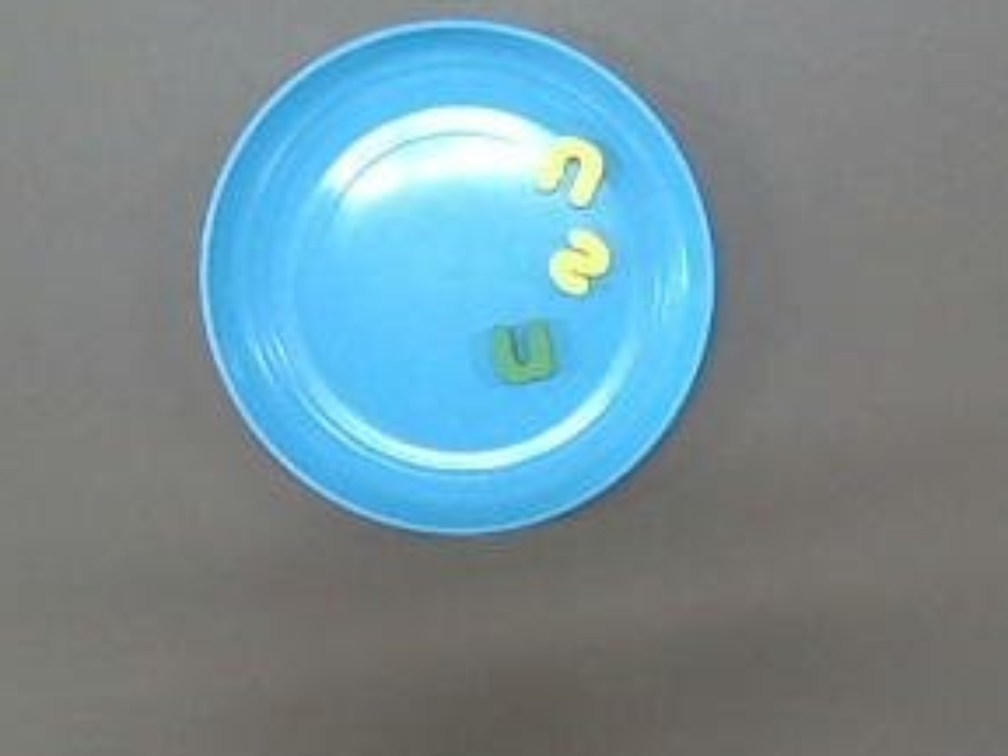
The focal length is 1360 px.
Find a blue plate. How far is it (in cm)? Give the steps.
Position in the image: (376, 281)
Edge pixels: (201, 278), (715, 278)
Span in the image = 715 - 201 = 514 px
True span ~ 19.9 cm
Distance from the camera = focal length * true span / span in the image = 1360 * 19.9 / 514 = 52.7 cm
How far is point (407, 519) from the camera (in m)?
0.540
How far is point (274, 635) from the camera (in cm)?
56.9
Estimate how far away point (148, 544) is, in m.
0.562
